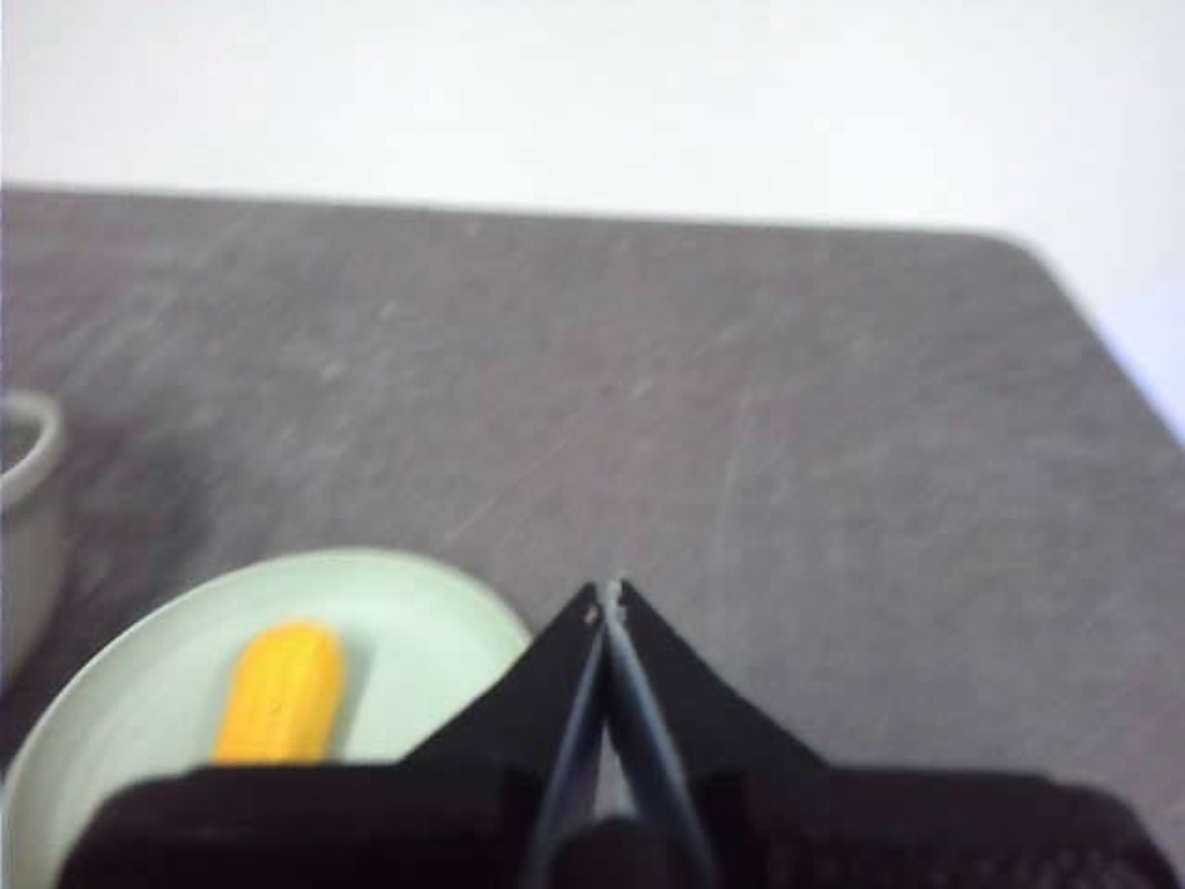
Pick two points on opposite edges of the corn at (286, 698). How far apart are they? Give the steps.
Actual span ≈ 4.4 cm
Edge pixels: (229, 683), (338, 713)
Span in the image = √((338 − 229)² + (713 − 683)²) = 113 px
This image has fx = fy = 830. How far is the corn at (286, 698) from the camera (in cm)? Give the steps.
Distance from the camera = focal length × actual span ÷ span in the image = 830 × 4.4 ÷ 113 = 32.3 cm
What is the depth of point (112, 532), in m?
0.440
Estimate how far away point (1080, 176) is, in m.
0.754
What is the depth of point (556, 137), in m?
0.747
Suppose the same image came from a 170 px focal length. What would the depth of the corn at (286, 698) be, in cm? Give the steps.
Distance from the camera = focal length × actual span ÷ span in the image = 170 × 4.4 ÷ 113 = 6.6 cm
